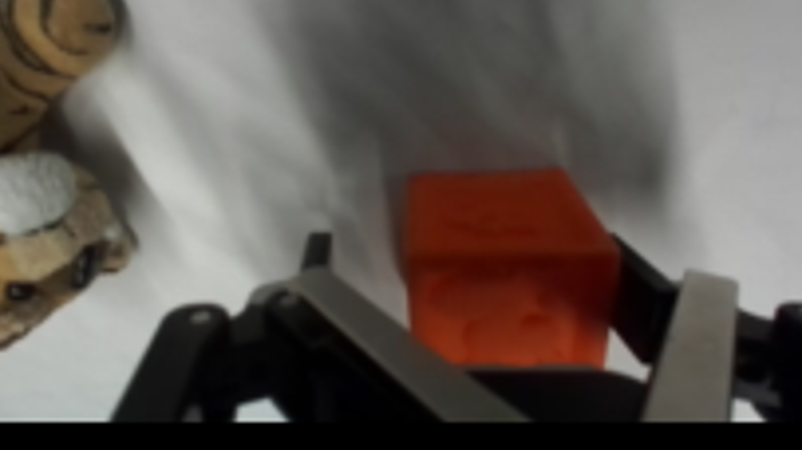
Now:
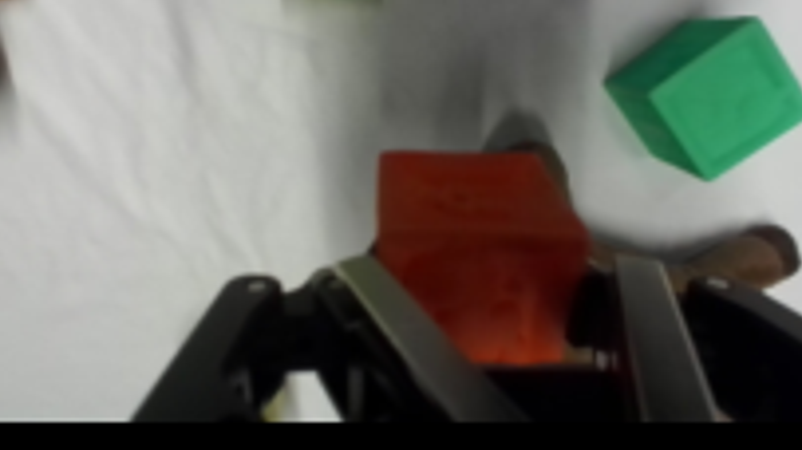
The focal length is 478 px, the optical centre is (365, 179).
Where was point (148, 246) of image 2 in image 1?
hidden
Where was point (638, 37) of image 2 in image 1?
out of view
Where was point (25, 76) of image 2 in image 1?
[164, 175]
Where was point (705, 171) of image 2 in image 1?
out of view
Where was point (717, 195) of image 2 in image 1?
out of view
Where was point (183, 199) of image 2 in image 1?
hidden
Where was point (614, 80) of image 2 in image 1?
out of view
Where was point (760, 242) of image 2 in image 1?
out of view
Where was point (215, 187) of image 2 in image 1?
hidden
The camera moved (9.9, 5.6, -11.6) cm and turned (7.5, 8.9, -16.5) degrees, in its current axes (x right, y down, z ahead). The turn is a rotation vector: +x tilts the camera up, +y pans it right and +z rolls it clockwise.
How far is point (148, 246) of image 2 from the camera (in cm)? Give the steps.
In image 1: hidden, so can't triangulate
Estimated depth ~ 30.9 cm
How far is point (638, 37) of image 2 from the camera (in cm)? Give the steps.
In image 1: out of view, so can't triangulate
Estimated depth ~ 26.1 cm
